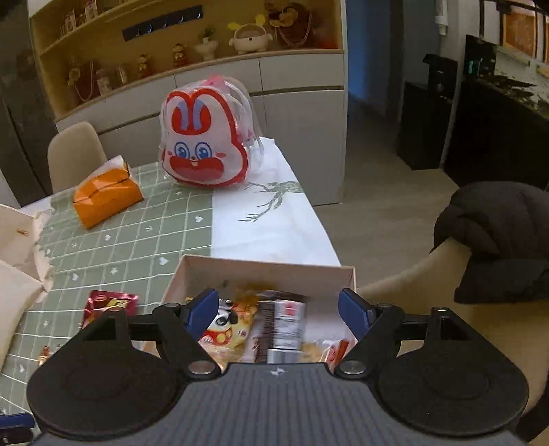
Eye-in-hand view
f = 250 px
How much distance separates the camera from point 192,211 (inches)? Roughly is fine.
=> Approx. 18 in
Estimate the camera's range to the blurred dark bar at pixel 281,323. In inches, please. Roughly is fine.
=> Approx. 10 in
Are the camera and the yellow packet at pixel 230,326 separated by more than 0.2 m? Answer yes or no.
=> Yes
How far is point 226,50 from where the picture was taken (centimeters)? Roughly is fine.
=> Approx. 115 cm
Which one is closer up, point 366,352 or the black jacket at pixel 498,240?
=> Point 366,352
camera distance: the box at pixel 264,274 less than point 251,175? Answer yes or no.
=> Yes
